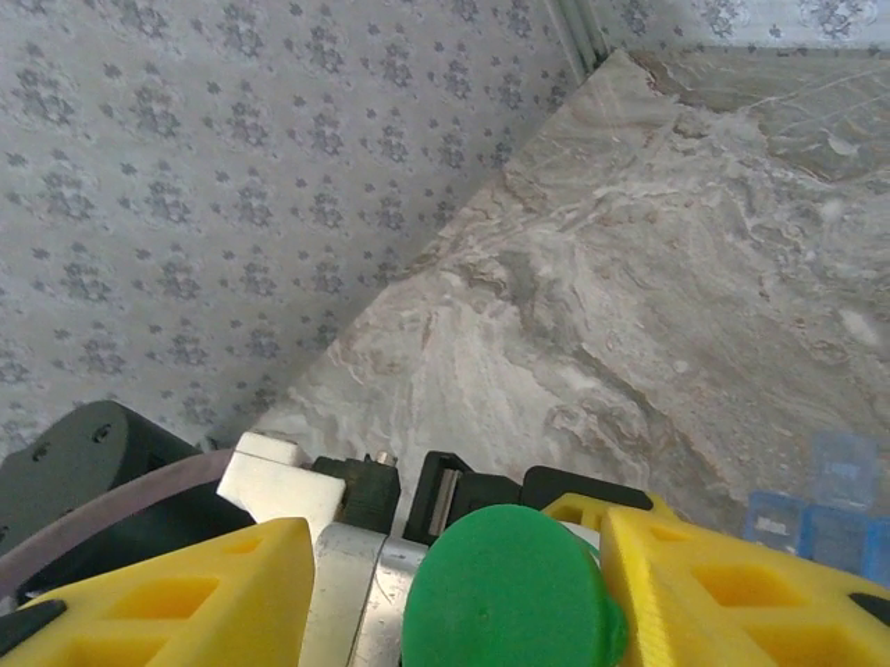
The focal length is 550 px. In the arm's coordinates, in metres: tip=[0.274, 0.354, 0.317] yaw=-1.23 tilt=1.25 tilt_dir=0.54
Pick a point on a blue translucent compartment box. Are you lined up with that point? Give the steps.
Blue translucent compartment box: pixel (814, 521)
Going straight down, the gripper lands: below the image
Error right in the image ≈ 0.075 m
Error up in the image ≈ 0.088 m
Image right, in the arm's axes = (cos(yaw), sin(yaw)) = (cos(-1.23), sin(-1.23)) = (0.334, -0.942)
Image up, in the arm's axes = (-sin(yaw), cos(yaw)) = (0.942, 0.334)
Move = error right × image right + error up × image up = 0.075 × (0.334, -0.942) + 0.088 × (0.942, 0.334) = (0.108, -0.041) m
Target = tip + move = (0.274, 0.354) + (0.108, -0.041) = (0.382, 0.313) m
Length of the move = √(0.108² + (-0.041)²) = 0.116 m
Lined up (within 0.02 m)? 0.116 ≥ 0.02, so no
